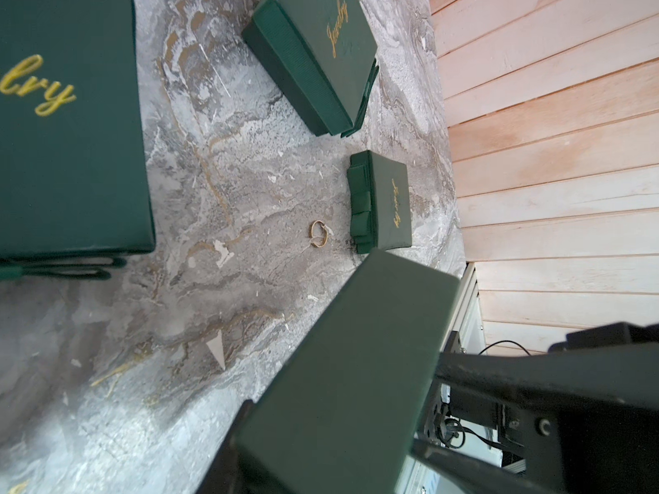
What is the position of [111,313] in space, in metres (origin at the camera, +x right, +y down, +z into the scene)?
(-0.089, 0.025, 0.104)

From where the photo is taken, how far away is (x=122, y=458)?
104 mm

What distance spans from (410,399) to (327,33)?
191 millimetres

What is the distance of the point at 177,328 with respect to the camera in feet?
0.412

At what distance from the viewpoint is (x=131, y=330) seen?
0.360ft

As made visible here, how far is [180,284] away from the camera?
0.128m

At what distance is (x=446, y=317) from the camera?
108 millimetres

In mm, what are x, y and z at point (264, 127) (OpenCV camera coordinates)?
(-43, -72, 177)

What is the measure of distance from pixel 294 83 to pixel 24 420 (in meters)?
0.201

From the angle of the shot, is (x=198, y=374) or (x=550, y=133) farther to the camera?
(x=550, y=133)

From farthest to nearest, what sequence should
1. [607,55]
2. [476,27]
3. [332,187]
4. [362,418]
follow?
[476,27] > [607,55] > [332,187] > [362,418]

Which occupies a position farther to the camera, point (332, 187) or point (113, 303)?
point (332, 187)

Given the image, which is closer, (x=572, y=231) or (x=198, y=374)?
(x=198, y=374)

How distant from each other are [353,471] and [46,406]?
108 mm

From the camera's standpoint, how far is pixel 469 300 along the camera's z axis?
2.027ft

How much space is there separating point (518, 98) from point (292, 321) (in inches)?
22.10

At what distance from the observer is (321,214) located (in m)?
0.222

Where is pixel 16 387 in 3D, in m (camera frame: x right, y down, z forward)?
(-0.105, 0.044, 0.081)

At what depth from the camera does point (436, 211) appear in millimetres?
465

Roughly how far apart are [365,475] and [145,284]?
4.27 inches

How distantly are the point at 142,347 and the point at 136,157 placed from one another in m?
0.077

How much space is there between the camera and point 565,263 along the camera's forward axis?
58.7 cm

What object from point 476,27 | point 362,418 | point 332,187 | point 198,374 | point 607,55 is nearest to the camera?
point 362,418
